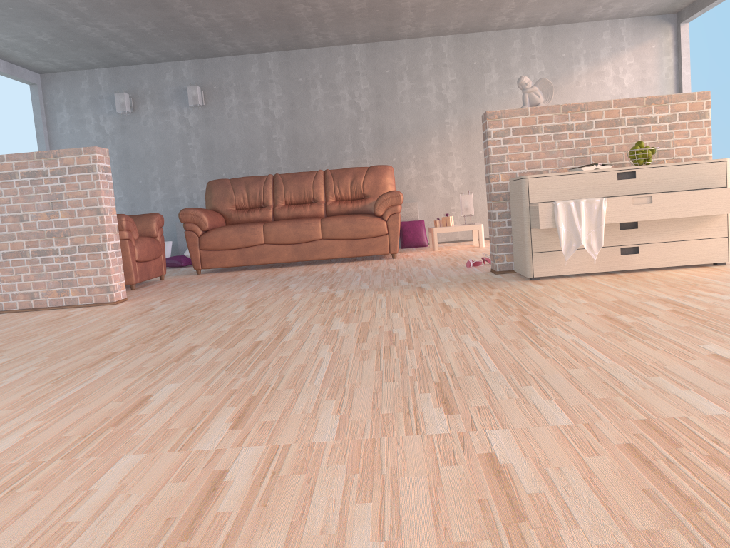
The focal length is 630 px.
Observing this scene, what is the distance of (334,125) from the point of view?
7.69 metres

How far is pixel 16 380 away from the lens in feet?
7.33

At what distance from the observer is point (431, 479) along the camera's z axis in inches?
45.2

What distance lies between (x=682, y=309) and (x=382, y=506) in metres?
1.90

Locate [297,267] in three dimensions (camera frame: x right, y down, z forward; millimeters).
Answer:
(-639, -57, 5997)

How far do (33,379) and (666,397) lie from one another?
202 cm

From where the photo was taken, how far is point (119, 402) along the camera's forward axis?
72.5 inches

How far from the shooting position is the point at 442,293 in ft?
11.5

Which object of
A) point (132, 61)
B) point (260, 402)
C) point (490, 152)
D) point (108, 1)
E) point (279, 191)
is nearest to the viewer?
point (260, 402)

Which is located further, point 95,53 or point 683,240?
point 95,53

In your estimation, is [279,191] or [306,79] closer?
[279,191]

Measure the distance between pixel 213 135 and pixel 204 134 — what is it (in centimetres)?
11

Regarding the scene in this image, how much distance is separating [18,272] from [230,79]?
4.20m

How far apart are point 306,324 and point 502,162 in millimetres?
1922

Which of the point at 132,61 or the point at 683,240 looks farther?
the point at 132,61

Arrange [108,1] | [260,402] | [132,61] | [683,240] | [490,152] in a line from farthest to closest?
[132,61]
[108,1]
[490,152]
[683,240]
[260,402]

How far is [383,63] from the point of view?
759 cm

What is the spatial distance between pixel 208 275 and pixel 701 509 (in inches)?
215

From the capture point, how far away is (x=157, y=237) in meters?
5.78

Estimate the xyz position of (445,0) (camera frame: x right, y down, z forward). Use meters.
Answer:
(0.80, -2.69, 6.23)

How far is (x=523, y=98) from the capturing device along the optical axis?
4112mm

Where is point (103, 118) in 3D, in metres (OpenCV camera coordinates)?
(-3.21, -1.91, 7.77)

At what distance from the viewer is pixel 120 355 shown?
2.52m
